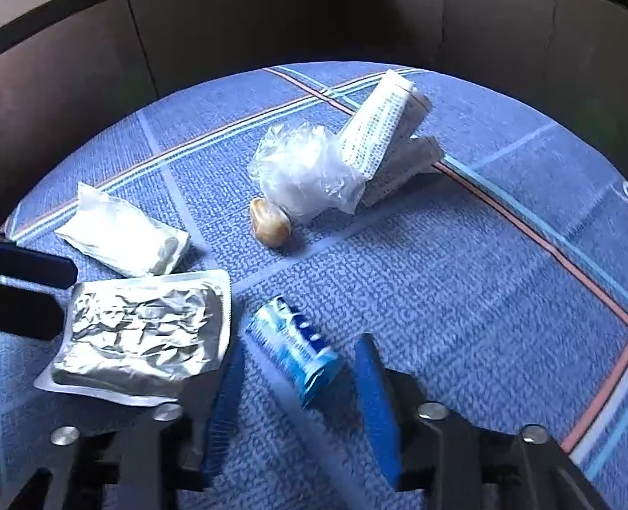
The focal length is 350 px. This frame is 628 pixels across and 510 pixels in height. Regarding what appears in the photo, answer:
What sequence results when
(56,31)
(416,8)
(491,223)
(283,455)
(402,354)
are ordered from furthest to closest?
(416,8) > (56,31) > (491,223) > (402,354) > (283,455)

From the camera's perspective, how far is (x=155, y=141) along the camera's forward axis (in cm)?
28.6

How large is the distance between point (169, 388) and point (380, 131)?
0.16m

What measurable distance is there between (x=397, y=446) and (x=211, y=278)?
0.401ft

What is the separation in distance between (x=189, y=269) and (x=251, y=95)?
223 mm

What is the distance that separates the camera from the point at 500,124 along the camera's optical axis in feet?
0.83

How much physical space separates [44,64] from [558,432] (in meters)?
0.65

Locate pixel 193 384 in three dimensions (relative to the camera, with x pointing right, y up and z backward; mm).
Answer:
(-33, -36, -89)

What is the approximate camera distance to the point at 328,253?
17.8 centimetres

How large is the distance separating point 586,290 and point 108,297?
0.809ft

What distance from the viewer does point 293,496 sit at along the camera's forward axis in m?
0.10

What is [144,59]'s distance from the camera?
1.602 feet

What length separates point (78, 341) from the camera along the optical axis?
0.15 m

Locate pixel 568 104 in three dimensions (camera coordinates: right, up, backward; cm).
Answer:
(69.6, 41.2, -70.4)

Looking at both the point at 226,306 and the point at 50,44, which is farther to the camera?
the point at 50,44

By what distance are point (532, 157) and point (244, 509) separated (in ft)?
0.91

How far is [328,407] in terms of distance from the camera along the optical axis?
0.411 ft

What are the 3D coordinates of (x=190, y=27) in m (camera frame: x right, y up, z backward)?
(-0.228, 0.432, -0.531)

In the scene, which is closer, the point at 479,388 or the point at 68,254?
the point at 479,388

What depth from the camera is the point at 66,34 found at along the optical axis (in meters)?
0.35

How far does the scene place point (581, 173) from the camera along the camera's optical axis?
0.671 feet

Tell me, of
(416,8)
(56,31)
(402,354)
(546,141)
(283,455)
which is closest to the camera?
(283,455)

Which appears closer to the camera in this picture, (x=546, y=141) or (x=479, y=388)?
(x=479, y=388)
